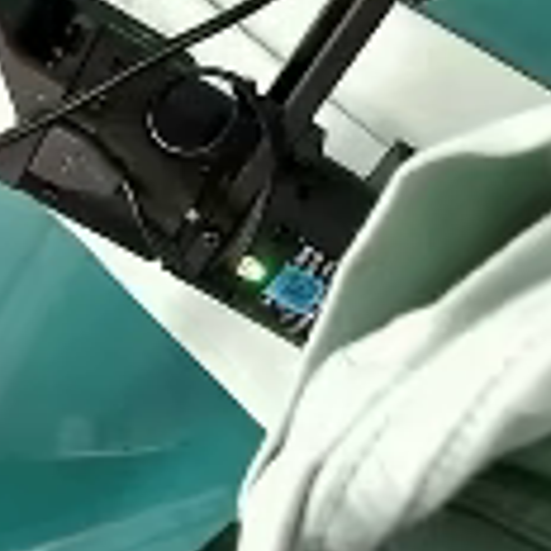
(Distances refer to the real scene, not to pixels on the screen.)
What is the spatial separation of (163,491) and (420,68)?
0.722 feet

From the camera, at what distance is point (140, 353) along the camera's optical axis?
522 millimetres

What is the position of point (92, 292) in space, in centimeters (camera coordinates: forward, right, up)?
(54.5, -9.2, -0.8)

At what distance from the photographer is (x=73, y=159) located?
0.34m

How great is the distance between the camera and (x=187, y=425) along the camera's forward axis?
1.642ft

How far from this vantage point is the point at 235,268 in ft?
1.15

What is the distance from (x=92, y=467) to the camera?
0.53m

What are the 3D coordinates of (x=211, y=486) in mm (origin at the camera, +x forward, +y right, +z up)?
(489, -29, -96)

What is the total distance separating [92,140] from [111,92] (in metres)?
0.01

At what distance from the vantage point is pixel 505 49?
43.6 cm

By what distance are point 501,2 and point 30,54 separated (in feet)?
0.66

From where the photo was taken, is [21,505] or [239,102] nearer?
[239,102]

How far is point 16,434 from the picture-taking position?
56.4 cm

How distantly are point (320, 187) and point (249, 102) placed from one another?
3.6 cm

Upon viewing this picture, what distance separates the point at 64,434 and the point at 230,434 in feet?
0.34

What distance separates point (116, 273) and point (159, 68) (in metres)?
0.19

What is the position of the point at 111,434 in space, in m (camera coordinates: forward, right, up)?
(0.526, -0.080, -0.078)

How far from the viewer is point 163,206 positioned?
0.34m

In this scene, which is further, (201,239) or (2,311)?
(2,311)

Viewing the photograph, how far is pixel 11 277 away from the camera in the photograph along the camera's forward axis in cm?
57.9

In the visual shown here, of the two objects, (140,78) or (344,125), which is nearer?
(140,78)
